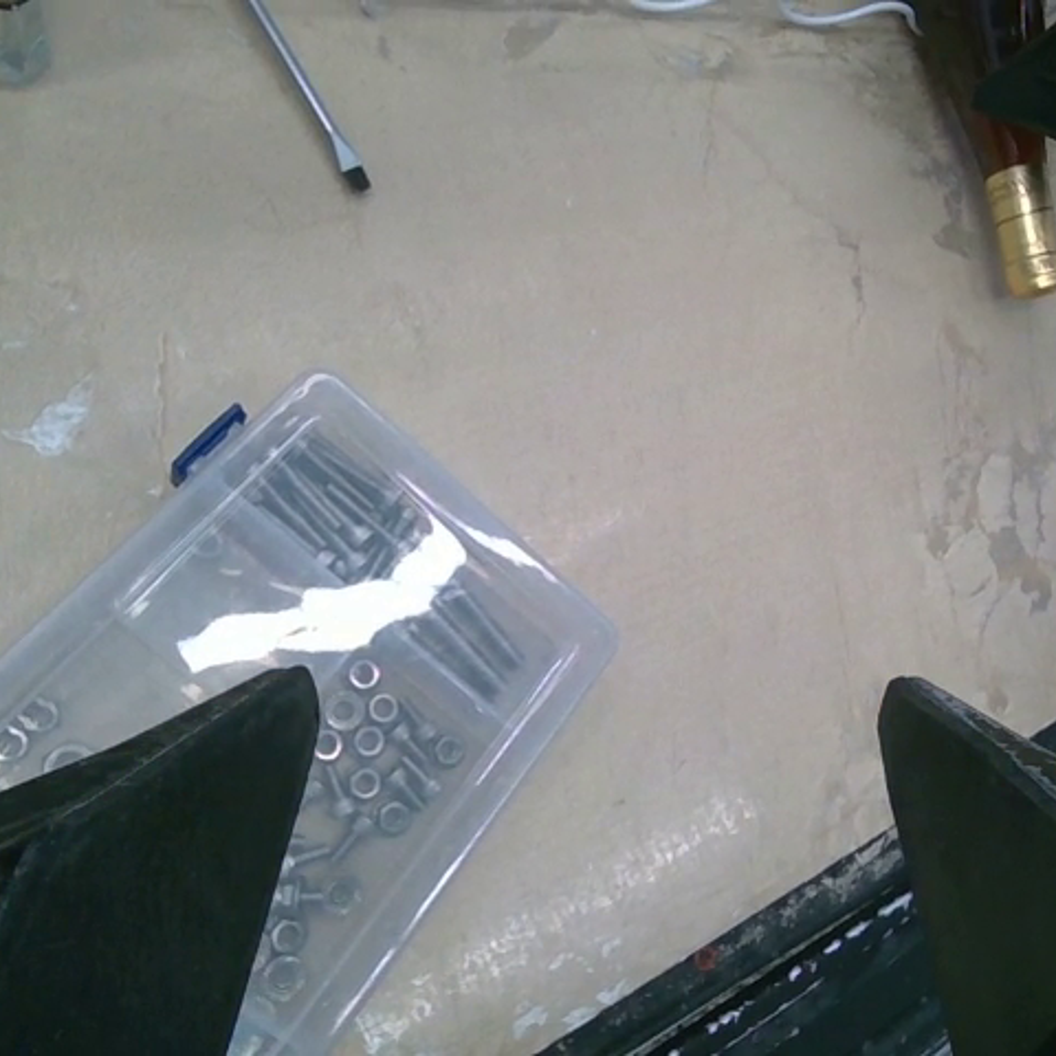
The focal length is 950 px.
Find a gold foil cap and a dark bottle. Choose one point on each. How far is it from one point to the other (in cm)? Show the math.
Gold foil cap: at (1017, 185), depth ≈ 48.0 cm
Dark bottle: at (964, 56), depth ≈ 48.4 cm
Offset in the image plane ≈ 7.3 cm
Depth offset = 48.4 - 48.0 = 0.4 cm
Straight-line distance = √(offset in the image plane² + depth offset²) = √(7.3² + 0.4²) = 7.3 cm
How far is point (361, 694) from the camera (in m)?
0.306
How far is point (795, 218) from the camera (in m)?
0.454
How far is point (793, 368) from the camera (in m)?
0.435
